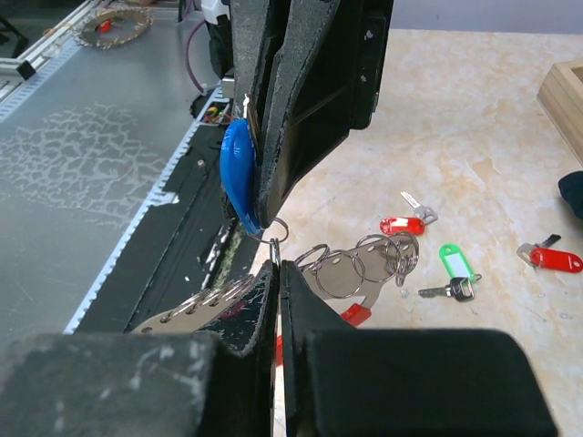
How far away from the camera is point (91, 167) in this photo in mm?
506

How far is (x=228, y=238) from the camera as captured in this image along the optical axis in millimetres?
425

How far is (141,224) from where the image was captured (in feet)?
1.439

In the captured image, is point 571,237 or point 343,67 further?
point 571,237

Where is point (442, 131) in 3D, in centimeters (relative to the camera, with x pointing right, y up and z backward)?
(20.5, 12.2, -48.2)

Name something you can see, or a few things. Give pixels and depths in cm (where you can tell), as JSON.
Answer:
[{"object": "keyring", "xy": [342, 275]}, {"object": "green key", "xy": [453, 262], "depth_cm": 36.9}]

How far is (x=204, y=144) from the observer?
0.510m

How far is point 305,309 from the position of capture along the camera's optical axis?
0.303 ft

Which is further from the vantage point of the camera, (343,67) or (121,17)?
(121,17)

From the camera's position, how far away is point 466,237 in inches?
15.27

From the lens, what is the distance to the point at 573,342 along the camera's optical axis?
31.6 cm

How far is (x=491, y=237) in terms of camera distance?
0.385m

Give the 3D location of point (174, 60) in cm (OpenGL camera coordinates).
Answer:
(-21.5, 29.6, -65.1)

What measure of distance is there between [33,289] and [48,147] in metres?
0.249

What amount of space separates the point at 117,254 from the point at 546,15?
78.5 cm

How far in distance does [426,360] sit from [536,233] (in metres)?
0.430

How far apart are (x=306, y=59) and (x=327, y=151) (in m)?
0.049
